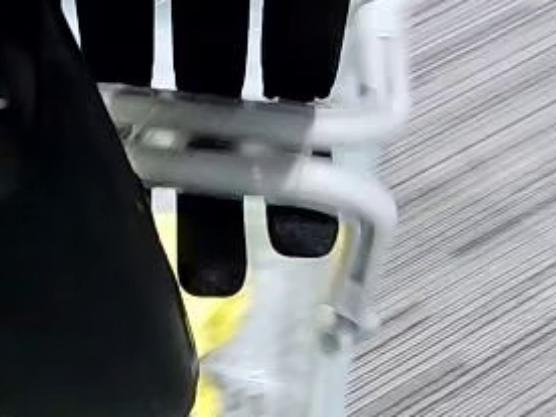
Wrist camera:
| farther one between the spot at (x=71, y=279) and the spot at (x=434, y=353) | The spot at (x=434, y=353) |
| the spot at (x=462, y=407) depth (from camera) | 64.7cm |
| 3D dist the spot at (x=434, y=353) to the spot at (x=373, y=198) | 57.0cm |
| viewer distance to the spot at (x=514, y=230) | 73.3cm |
